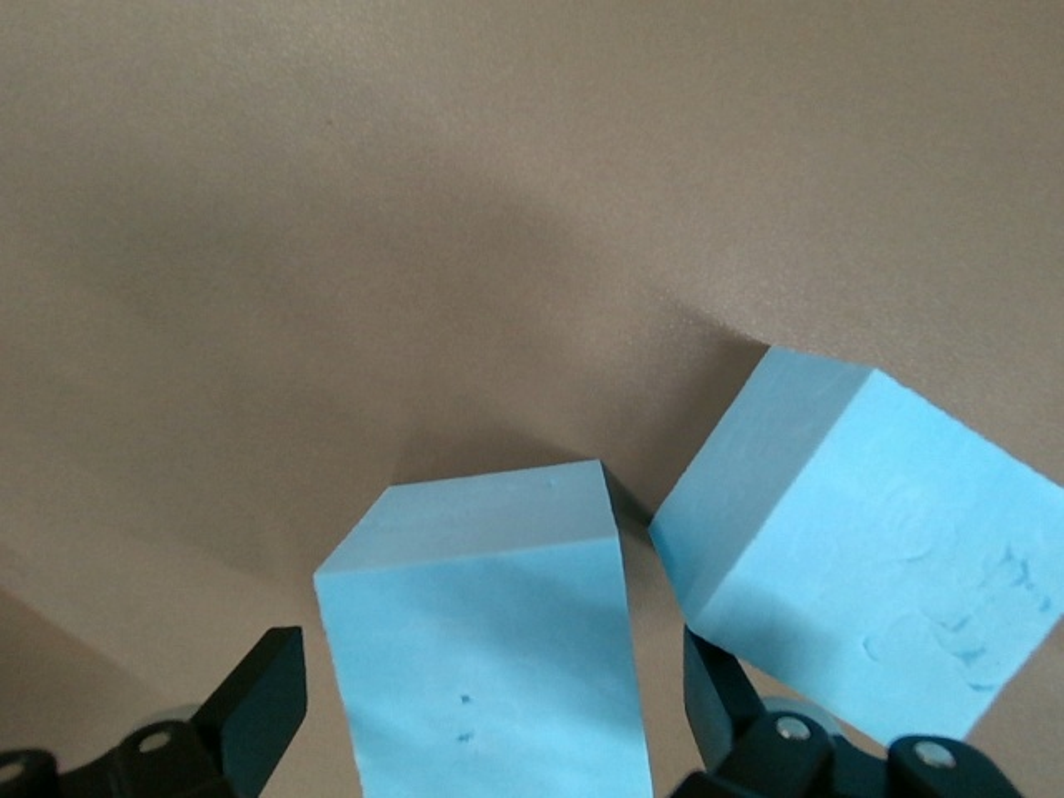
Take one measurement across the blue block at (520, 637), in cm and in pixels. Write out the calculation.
Physical size ≈ 5.9 cm
Edge pixels: (331, 654), (630, 628)
Size in the image = √((630 - 331)² + (654 - 628)²) = 300 px
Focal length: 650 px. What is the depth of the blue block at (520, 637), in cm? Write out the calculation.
Distance from the camera = focal length × physical size / size in the image = 650 × 5.9 / 300 = 12.8 cm
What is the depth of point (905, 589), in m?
0.121
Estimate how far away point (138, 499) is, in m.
0.186
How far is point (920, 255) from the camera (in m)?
0.168
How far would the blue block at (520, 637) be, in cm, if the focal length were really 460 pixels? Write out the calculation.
Distance from the camera = focal length × physical size / size in the image = 460 × 5.9 / 300 = 9.0 cm
